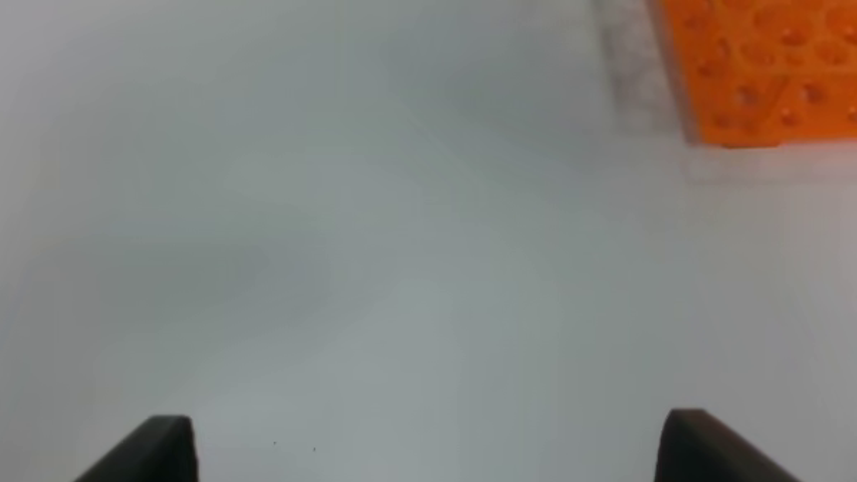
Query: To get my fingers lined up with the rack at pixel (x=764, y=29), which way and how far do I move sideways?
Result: Right: 0.175 meters
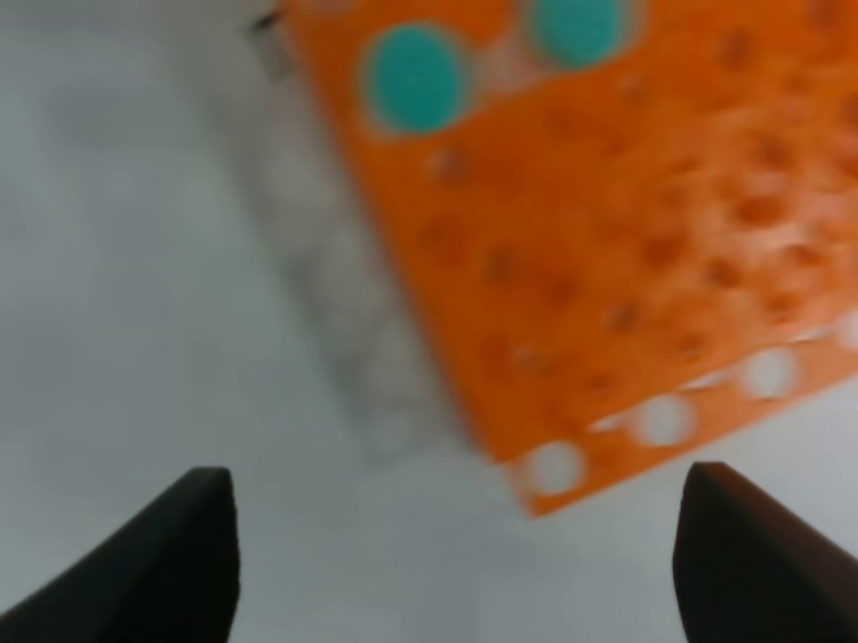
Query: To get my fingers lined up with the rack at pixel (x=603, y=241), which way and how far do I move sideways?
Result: Right: 0.048 meters
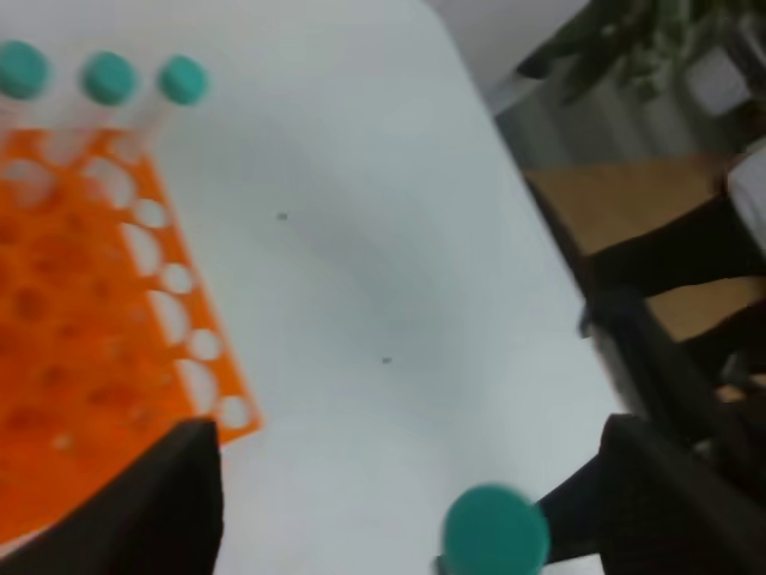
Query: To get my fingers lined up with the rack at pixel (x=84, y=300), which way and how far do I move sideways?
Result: Left: 0.137 meters
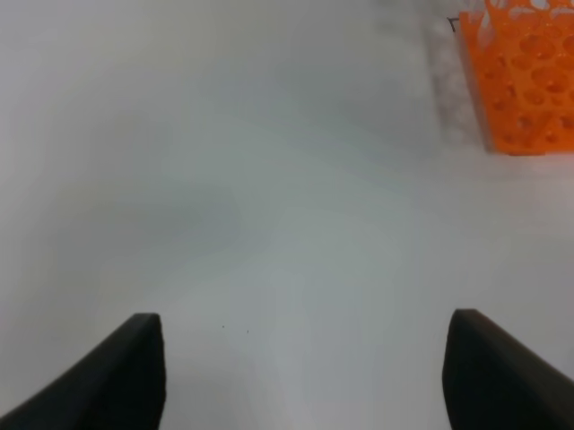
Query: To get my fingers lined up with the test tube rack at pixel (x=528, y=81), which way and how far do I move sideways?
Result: Right: 0.183 meters
